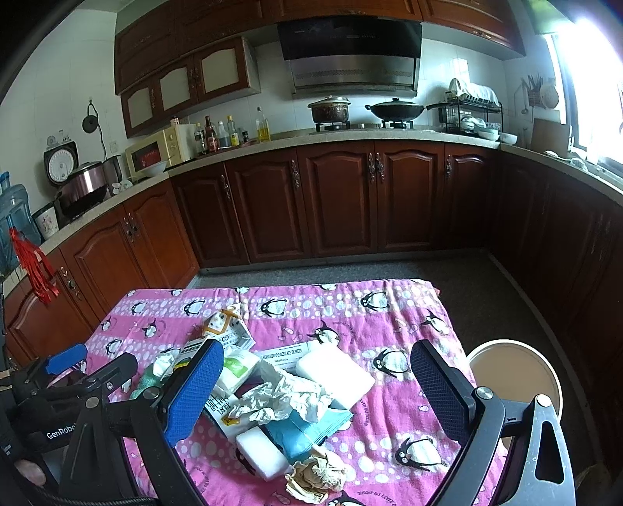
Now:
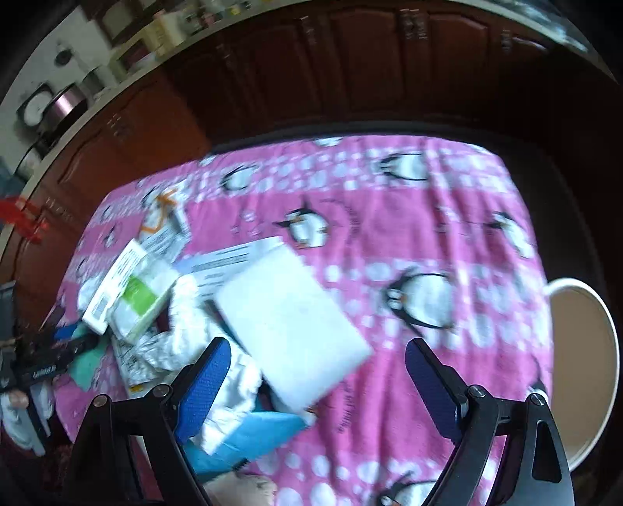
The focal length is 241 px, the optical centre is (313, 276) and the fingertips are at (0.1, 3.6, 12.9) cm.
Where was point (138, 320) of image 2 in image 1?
[237, 380]
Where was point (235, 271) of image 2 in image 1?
[296, 357]
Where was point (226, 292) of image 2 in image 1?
[303, 362]
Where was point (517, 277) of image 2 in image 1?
[441, 344]
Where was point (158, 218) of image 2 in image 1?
[222, 325]
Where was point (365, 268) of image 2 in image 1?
[361, 353]
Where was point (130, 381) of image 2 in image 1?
[228, 417]
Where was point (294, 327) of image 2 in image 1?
[340, 373]
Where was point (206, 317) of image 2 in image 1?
[291, 374]
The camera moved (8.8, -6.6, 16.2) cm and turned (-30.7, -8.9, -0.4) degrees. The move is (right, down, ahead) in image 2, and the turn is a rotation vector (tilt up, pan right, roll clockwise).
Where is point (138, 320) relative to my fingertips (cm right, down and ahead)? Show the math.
Same point in image 1: (237, 380)
Lens distortion: too large to triangulate
Depth by eye ≈ 15.1 cm
Right of the camera ≈ -13.8 cm
Down from the camera ≈ 3.4 cm
Offset = (right, down, depth) - fingertips = (-13.8, 3.4, 15.1) - (0.1, 3.6, 12.9) = (-13.9, -0.2, 2.2) cm
Is that point where the fingertips would close? no
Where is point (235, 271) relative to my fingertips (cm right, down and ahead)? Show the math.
Same point in image 1: (296, 357)
Lens distortion: small
With the camera's turn undone = (296, 357) rotated by (30.7, 8.9, 0.4) degrees = (334, 224)
Parallax in x = 334 - 235 = 99 px
Pixels from centre = 334 - 313 = 21 px
Depth = (focal length * move right - pixels from centre * move ahead) / parallax = (241 * 8.8 - 21 * 16.2) / 99 = (2120.8 - 340.2) / 99 = 1780.6 / 99 = 18.0 cm
Right of the camera ≈ -6.1 cm
Down from the camera ≈ -0.4 cm
Offset = (right, down, depth) - fingertips = (-6.1, -0.4, 18.0) - (0.1, 3.6, 12.9) = (-6.2, -4.0, 5.1) cm
Is that point where the fingertips would close? no
